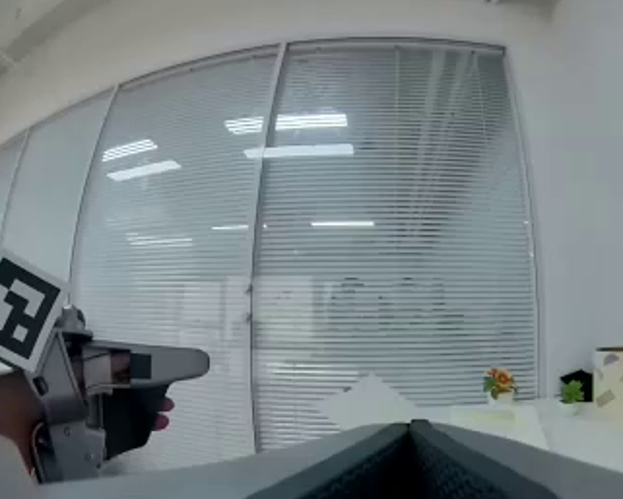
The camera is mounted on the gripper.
Give me the depth of the box lid @ x=373, y=402.
68.4 centimeters
Taking depth into account, what's the distance between the point at x=622, y=457 and the box lid @ x=373, y=402?
59.9 centimeters
The point at x=622, y=457 closer than the point at x=179, y=187?
Yes
I want the one farther from the camera, the point at x=338, y=94 or the point at x=315, y=348.
The point at x=338, y=94
Check if the point at x=441, y=96 is closer to camera than the point at x=589, y=385.
No
Please report the distance between the lens and the point at x=563, y=350.
74.2 centimeters
